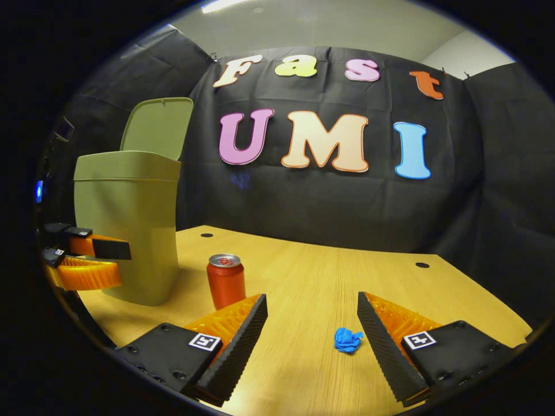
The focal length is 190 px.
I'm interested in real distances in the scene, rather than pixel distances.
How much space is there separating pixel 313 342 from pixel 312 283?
0.202m

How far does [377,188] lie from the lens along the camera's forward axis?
0.642 meters

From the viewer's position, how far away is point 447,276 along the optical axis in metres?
0.344

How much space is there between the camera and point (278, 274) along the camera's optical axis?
0.452m

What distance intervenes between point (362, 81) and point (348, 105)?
0.224 metres

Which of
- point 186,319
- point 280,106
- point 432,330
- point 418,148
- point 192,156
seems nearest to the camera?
point 432,330

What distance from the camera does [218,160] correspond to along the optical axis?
2.906 feet

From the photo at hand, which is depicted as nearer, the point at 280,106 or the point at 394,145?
the point at 394,145

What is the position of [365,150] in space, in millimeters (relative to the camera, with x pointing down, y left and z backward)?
(-272, -346, -650)

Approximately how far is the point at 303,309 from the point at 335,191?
1.754 feet

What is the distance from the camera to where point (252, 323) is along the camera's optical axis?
9.7 cm

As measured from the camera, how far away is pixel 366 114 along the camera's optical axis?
0.643m

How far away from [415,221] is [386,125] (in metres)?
0.487

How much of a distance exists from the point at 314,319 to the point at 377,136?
765 mm

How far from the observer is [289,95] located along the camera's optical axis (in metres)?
0.751

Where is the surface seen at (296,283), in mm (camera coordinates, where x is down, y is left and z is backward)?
(204, -38, -405)

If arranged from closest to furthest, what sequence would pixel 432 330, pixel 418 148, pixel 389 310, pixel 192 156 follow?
1. pixel 432 330
2. pixel 389 310
3. pixel 418 148
4. pixel 192 156

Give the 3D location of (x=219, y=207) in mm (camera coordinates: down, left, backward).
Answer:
(-4, 297, -901)

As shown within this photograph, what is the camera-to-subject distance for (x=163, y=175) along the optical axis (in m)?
0.287

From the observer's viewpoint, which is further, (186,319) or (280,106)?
(280,106)

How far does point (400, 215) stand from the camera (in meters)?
0.614

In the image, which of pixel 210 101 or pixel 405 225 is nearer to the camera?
pixel 405 225

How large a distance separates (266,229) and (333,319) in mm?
593
